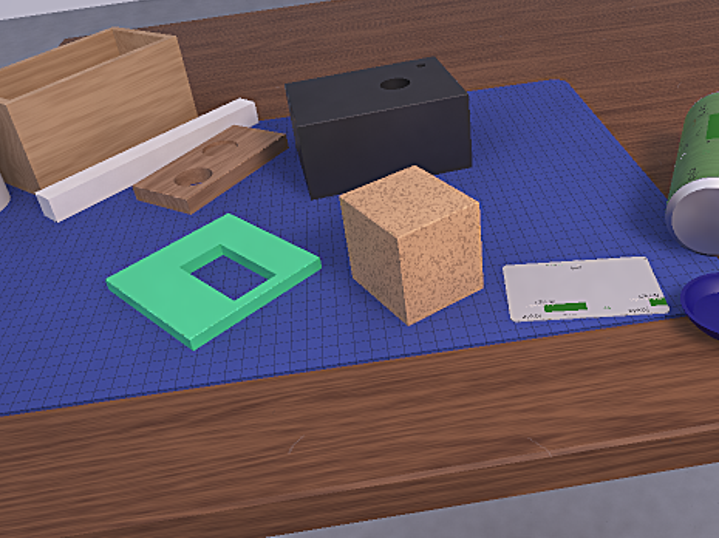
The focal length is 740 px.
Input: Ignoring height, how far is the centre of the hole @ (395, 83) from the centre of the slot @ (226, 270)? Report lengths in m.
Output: 0.197
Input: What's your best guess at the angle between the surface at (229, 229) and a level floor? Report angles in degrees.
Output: 0
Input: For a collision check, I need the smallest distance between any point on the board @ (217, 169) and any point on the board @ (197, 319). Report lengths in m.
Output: 0.037
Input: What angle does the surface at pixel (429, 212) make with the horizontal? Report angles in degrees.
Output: 1
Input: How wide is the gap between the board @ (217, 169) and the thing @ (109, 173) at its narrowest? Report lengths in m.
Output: 0.008
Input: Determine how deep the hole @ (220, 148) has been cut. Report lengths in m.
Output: 0.004
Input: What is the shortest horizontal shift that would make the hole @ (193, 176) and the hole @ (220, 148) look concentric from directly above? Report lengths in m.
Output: 0.050
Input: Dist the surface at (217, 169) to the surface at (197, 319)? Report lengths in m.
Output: 0.187
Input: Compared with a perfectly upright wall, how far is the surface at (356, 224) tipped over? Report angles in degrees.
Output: 0
